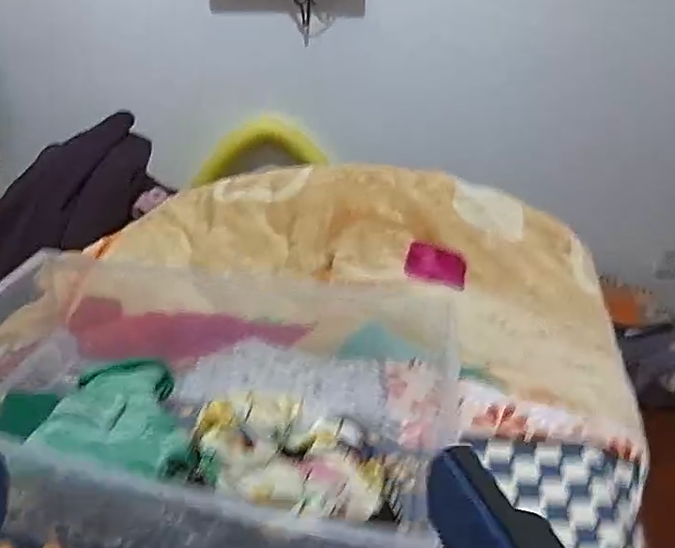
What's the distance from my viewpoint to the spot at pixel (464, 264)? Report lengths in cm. About 78.5 cm.
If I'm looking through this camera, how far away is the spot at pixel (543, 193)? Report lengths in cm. 160.9 cm from the camera.
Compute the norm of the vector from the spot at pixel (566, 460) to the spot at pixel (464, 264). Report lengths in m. approx 0.498 m
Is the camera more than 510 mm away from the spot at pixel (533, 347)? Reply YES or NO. YES
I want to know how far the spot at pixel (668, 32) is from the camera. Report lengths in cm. Looks like 136.6 cm.
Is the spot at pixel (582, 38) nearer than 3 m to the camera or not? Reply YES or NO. YES
